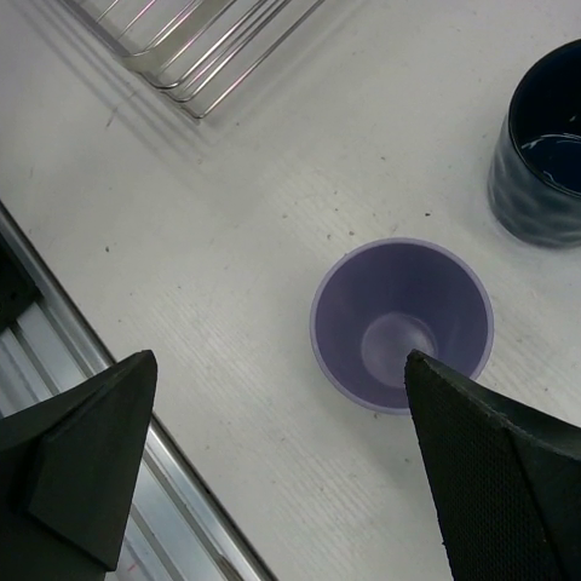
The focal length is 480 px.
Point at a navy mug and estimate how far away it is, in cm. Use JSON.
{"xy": [575, 170], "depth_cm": 29.6}
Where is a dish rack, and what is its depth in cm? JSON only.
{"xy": [168, 57], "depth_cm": 27.5}
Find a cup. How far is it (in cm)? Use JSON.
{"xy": [400, 295], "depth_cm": 28.4}
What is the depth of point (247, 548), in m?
0.30
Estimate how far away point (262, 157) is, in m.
0.36
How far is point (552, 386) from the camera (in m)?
0.28
